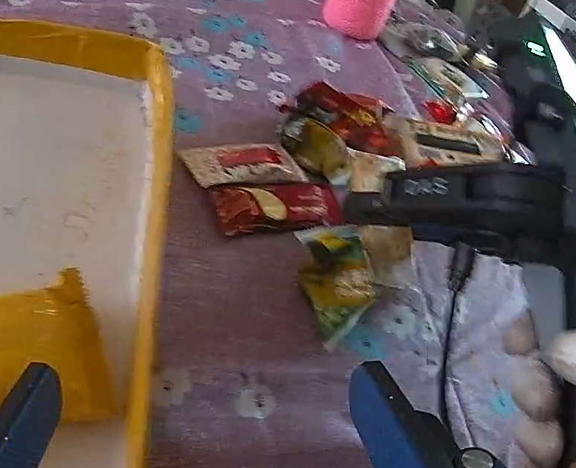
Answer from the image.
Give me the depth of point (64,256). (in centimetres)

19.6cm

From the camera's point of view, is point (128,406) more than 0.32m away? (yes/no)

no

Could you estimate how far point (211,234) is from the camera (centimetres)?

24.4cm

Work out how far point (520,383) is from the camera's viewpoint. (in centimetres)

16.1cm

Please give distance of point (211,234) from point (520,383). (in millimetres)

171mm

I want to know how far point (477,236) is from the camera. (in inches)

6.8in

